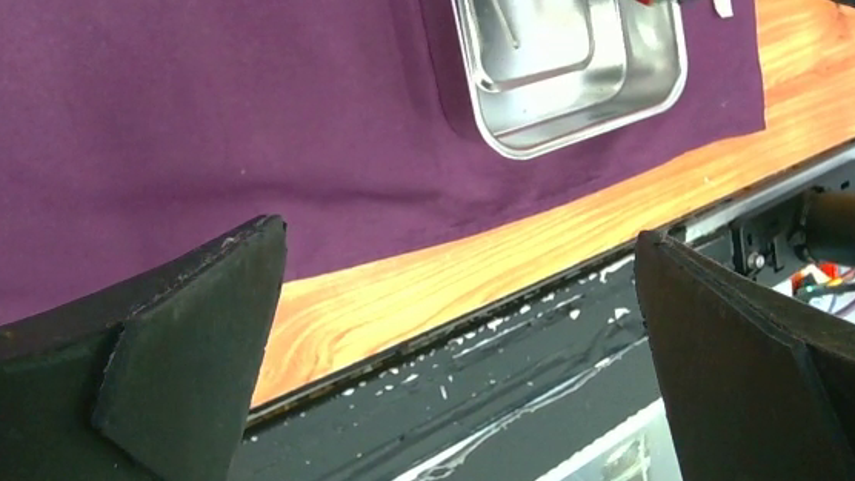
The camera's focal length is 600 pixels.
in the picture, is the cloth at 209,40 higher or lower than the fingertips higher
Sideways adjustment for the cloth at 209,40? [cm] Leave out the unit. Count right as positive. -11.6
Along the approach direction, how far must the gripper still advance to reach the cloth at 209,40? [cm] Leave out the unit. 13.2
